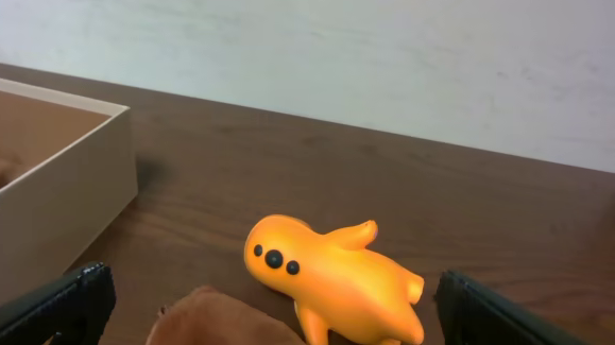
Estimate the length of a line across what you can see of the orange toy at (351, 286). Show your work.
Real size ≈ 11.5 cm
Opposite edges: (268, 286), (423, 286)
Size in pixels = 423 − 268 = 155 px
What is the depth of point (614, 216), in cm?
47.6
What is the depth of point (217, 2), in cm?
53.8
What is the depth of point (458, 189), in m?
0.478
